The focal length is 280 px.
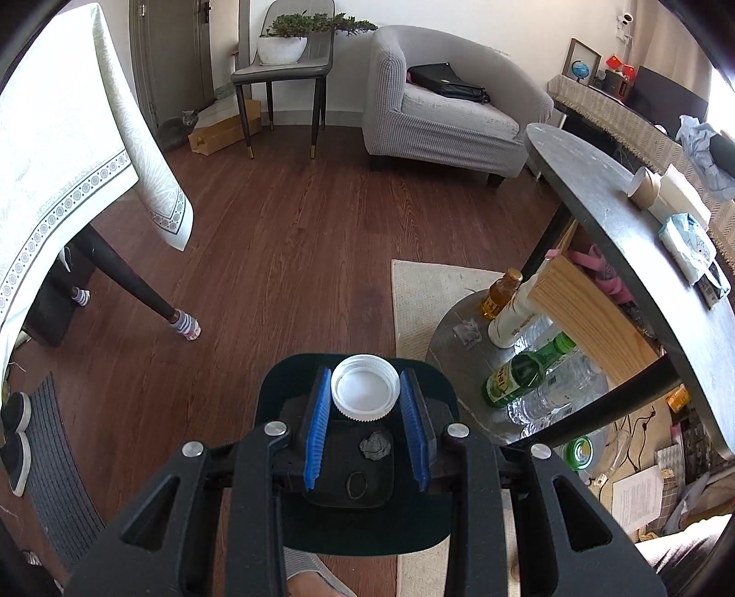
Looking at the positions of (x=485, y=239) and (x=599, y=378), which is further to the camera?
(x=485, y=239)

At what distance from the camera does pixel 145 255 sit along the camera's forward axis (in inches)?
28.74

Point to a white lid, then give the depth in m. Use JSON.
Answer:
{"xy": [365, 388], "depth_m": 0.116}

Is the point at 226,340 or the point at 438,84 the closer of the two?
the point at 226,340

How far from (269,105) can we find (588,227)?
160.8cm

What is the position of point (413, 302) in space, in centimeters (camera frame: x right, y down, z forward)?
(12.3, -0.6, 71.6)

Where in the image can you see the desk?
(643, 257)

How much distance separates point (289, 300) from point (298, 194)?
18.77 inches

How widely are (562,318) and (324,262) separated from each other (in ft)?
2.027

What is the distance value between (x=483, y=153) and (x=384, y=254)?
2.014 feet

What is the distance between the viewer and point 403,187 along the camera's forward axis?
3.408 feet

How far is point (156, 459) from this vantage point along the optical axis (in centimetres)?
41.6

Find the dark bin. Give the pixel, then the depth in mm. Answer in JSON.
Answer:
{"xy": [276, 391], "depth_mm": 293}

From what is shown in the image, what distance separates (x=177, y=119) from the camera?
1.114 m

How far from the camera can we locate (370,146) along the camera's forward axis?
95.7cm

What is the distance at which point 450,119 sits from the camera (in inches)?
32.12

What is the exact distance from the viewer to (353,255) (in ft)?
2.609

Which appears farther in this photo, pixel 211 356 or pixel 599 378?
pixel 211 356

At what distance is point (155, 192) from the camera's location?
0.947 ft

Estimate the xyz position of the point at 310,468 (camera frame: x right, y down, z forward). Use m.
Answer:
(-0.015, 0.046, 0.069)
